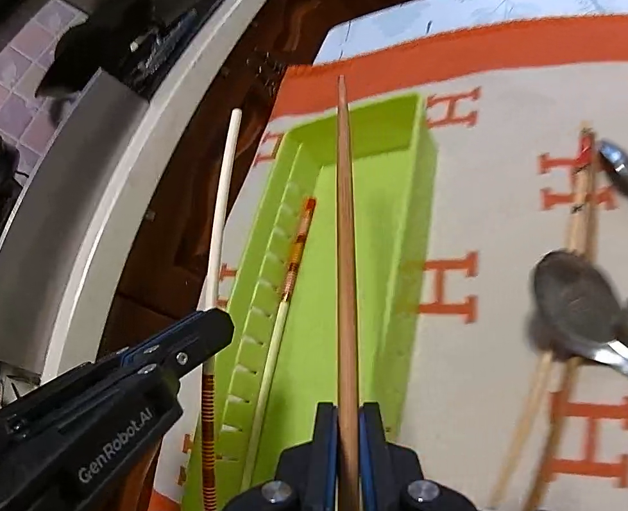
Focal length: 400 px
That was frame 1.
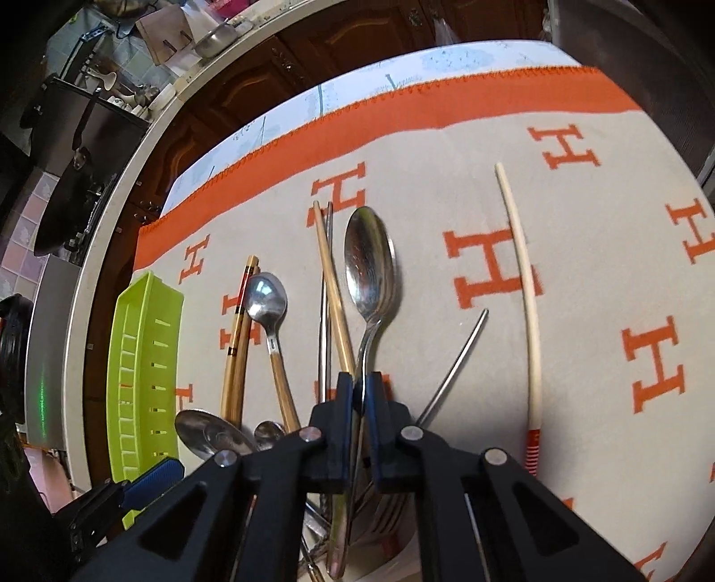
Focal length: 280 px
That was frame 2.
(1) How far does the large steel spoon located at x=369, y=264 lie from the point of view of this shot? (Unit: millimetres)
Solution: Around 137 millimetres
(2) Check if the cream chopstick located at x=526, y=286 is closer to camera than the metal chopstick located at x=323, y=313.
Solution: Yep
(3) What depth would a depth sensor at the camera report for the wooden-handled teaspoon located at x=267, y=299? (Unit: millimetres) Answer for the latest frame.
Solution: Around 173 millimetres
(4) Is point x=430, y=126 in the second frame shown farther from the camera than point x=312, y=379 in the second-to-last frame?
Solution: Nope
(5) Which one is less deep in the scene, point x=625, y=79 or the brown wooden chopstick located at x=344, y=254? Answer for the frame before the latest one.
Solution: The brown wooden chopstick located at x=344, y=254
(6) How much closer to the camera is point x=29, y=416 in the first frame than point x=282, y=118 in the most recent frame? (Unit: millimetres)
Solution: 167 millimetres
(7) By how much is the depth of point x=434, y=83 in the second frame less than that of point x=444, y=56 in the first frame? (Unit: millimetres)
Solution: 131 millimetres
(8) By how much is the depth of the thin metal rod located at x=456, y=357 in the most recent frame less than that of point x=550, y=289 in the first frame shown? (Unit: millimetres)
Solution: 27 millimetres
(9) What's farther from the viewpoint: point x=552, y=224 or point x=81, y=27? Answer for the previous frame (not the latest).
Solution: Point x=81, y=27
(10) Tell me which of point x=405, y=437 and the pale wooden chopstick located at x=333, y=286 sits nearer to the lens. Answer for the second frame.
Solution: Point x=405, y=437
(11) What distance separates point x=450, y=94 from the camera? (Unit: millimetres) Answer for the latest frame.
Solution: Around 175 millimetres
